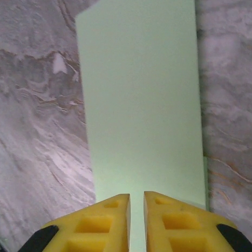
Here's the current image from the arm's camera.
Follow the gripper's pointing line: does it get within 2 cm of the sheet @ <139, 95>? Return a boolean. false
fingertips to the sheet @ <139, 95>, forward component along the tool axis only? roughly 57 mm
